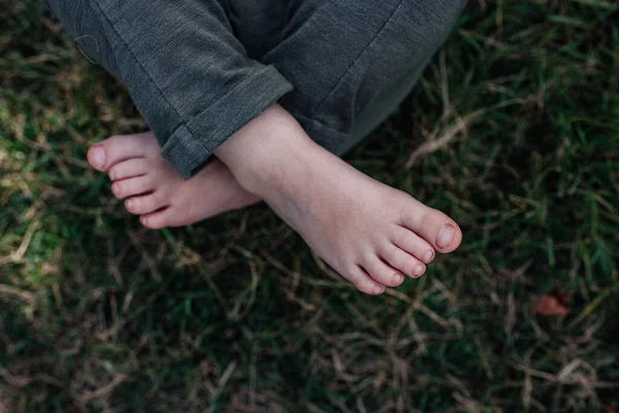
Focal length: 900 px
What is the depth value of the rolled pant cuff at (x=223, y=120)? About 0.600 metres.
